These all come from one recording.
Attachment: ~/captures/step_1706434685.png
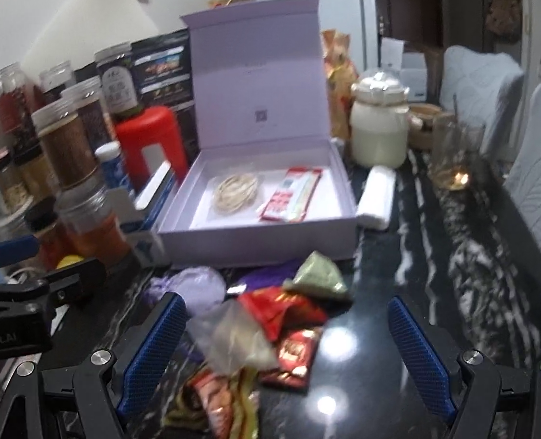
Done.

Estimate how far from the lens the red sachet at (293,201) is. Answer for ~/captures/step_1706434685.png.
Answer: ~41.0 cm
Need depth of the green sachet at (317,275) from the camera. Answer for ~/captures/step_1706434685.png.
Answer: ~27.0 cm
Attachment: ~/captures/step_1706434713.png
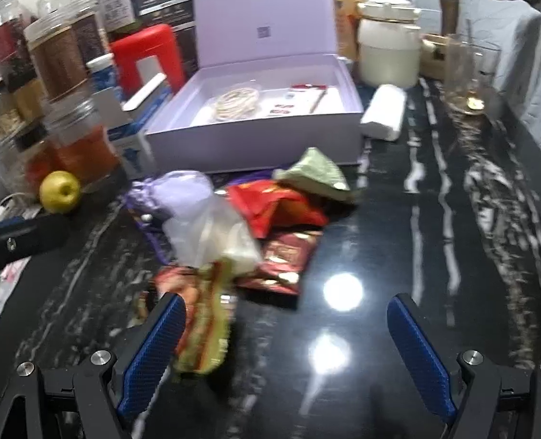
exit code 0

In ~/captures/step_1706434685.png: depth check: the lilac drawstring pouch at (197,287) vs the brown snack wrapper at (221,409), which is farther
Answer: The lilac drawstring pouch
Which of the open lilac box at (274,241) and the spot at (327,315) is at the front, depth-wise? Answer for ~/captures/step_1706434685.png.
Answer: The spot at (327,315)
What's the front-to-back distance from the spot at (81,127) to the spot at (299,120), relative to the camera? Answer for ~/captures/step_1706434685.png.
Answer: ~17.1 cm
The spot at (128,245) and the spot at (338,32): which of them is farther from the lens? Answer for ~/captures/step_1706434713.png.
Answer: The spot at (338,32)
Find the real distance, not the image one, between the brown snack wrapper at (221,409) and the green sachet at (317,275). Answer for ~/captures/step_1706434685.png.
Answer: ~15.1 cm
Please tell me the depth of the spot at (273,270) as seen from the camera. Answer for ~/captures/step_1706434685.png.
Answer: ~32.4 cm
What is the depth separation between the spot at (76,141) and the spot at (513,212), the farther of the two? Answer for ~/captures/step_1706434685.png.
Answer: ~5.5 cm
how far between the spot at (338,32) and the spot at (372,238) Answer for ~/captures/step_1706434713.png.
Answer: ~34.9 cm
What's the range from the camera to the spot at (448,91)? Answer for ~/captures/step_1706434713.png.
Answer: ~35.0 cm
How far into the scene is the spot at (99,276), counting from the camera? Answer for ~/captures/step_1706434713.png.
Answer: ~23.3 cm
